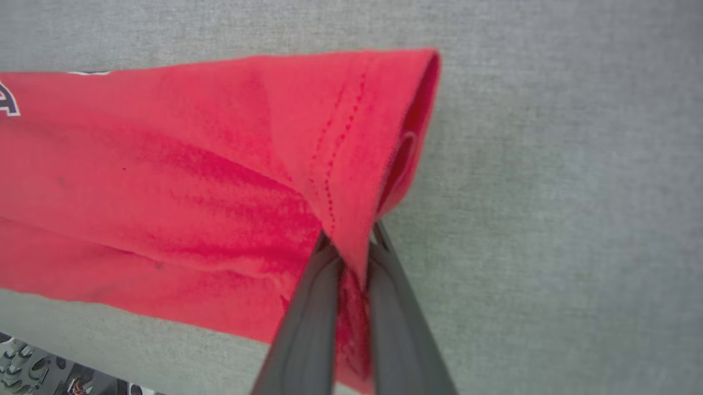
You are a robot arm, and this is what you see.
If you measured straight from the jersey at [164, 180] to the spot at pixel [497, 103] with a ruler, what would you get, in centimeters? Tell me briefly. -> ~15.6 cm
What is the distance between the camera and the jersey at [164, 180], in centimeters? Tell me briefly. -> I'd say 13.1 cm.
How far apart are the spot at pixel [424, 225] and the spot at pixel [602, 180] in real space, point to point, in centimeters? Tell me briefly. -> About 7.3 cm apart.
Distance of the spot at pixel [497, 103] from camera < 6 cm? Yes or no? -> No.
